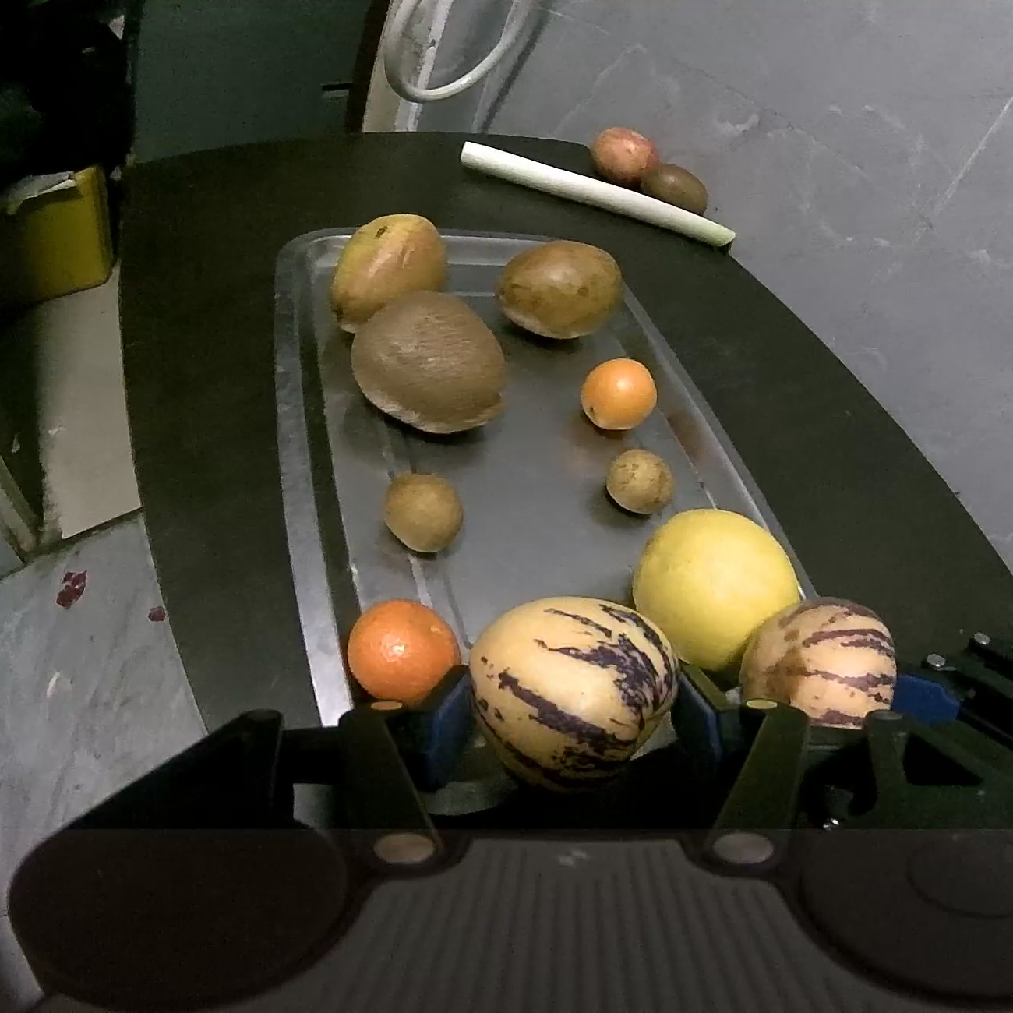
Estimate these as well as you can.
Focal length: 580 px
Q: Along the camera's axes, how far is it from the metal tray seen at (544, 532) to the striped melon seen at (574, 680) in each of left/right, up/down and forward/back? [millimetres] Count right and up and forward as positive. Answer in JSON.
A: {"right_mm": 13, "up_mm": -34, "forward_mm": -103}
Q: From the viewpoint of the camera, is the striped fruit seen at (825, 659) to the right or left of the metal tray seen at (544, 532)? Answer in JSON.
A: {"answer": "right"}
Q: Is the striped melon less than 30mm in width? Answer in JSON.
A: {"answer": false}
